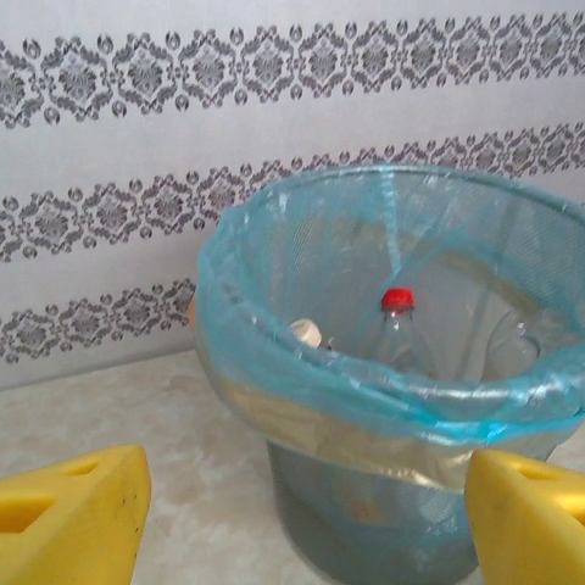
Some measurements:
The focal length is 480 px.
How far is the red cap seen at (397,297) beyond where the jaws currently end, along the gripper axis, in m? 0.340
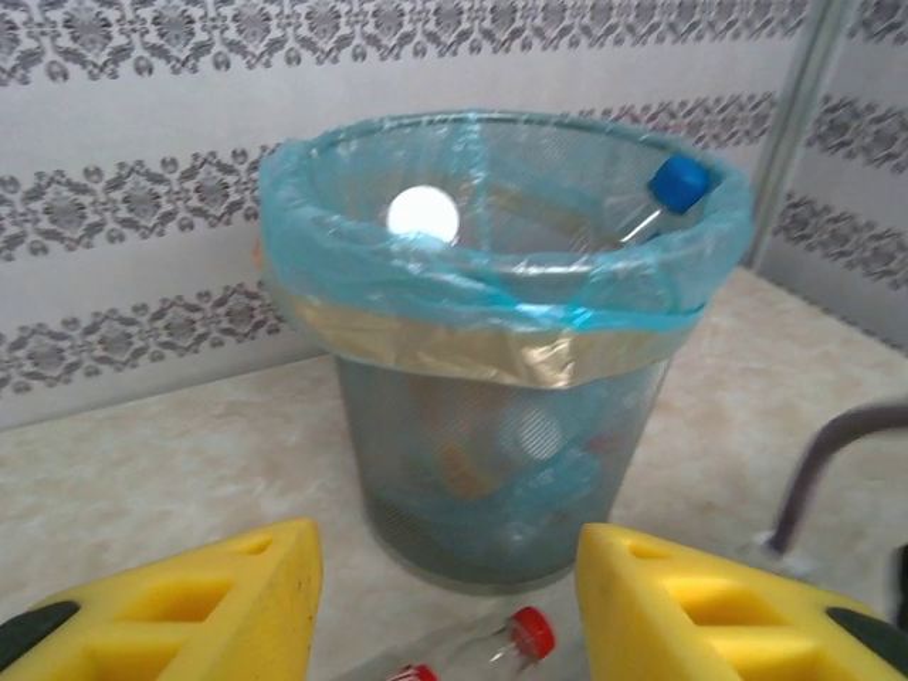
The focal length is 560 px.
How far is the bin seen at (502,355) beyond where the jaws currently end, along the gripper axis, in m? 0.142
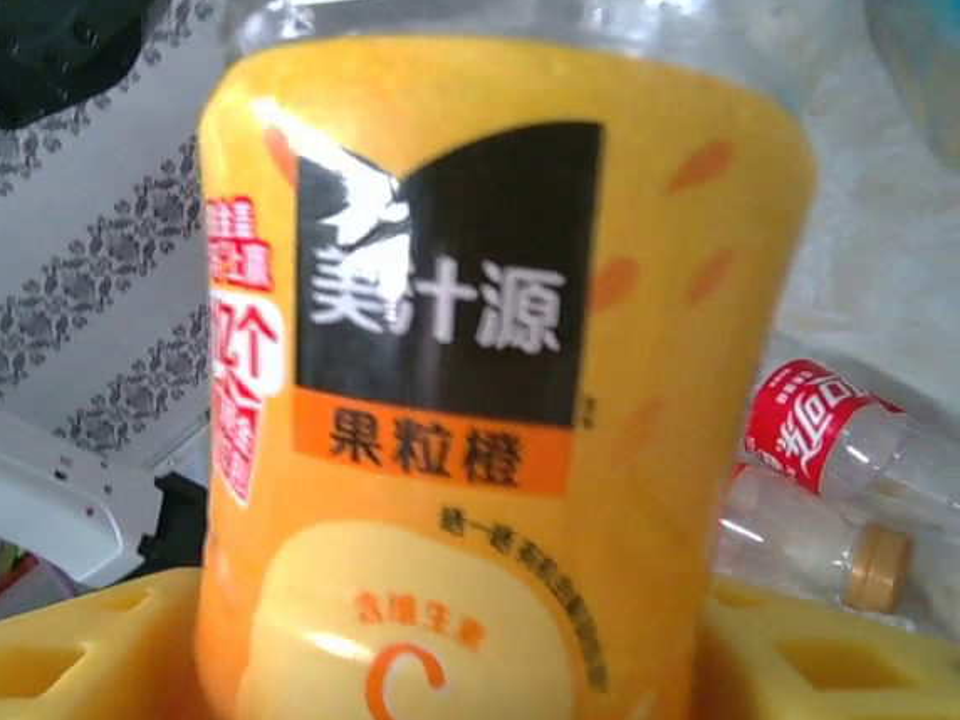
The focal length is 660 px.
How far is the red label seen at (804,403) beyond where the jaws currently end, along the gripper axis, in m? 0.207
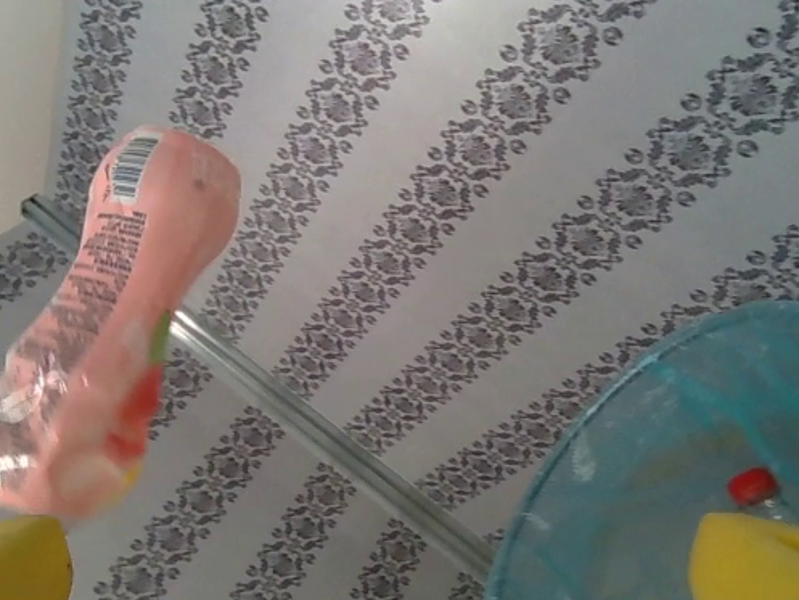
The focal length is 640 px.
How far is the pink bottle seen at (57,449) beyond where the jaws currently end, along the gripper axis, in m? 0.115
